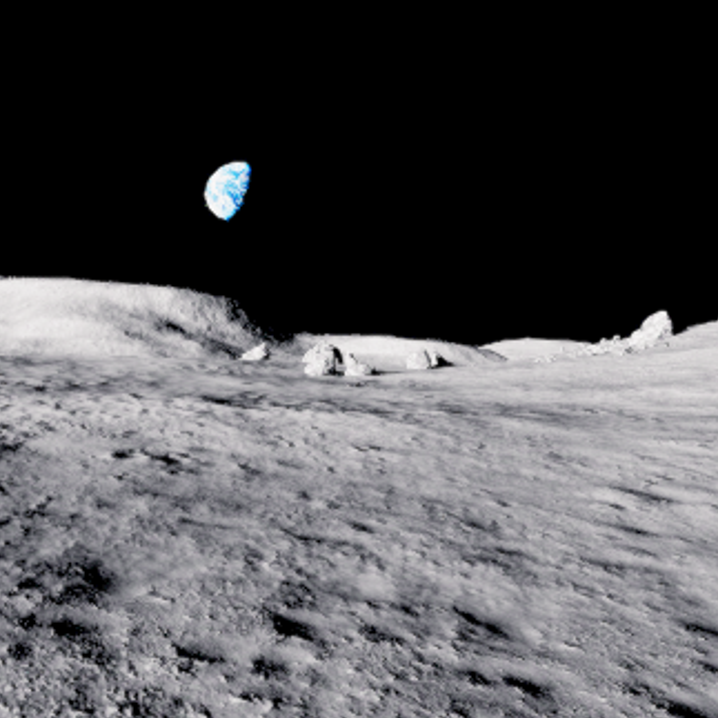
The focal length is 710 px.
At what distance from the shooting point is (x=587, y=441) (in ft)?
71.6

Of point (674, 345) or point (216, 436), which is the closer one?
point (216, 436)

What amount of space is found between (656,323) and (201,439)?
5227 cm

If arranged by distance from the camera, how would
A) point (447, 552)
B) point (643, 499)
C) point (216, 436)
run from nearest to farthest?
point (447, 552)
point (643, 499)
point (216, 436)

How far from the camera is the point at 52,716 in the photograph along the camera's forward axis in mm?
5384

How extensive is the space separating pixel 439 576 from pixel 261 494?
5.05 m

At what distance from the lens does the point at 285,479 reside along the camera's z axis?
1485 centimetres

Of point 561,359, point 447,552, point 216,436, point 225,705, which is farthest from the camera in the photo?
point 561,359

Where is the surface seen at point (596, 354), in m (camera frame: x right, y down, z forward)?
(20.38, -0.44, 59.76)

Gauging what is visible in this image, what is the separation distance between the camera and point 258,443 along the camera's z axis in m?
19.4

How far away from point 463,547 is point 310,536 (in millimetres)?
2209

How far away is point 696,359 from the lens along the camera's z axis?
49.0 meters

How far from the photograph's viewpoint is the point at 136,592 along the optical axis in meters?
8.00

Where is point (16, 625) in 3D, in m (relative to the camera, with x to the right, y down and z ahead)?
(-3.06, 2.37, 6.94)

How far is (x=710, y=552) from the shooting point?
10673mm

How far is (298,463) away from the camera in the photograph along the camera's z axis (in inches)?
658

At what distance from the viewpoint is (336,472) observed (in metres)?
15.8

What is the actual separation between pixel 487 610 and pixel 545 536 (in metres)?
3.52

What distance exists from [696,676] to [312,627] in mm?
3562

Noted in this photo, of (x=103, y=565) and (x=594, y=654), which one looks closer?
(x=594, y=654)

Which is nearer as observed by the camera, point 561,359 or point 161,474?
point 161,474

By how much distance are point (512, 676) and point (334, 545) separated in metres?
4.19

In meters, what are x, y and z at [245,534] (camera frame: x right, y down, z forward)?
(-1.58, 2.47, 10.66)
